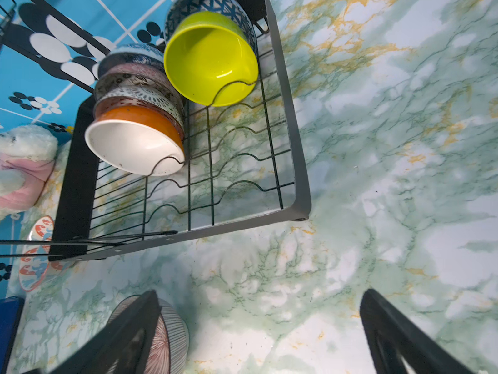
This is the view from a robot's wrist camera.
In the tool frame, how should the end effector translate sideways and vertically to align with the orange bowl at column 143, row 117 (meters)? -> left 0.133 m, up 0.042 m
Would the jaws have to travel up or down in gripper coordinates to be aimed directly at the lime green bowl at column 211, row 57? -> up
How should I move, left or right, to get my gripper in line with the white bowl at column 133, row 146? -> left
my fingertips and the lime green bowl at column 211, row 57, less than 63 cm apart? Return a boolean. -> true
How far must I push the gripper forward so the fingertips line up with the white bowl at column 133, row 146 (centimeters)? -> 24.8 cm
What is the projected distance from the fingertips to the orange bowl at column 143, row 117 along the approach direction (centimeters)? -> 19.1 cm
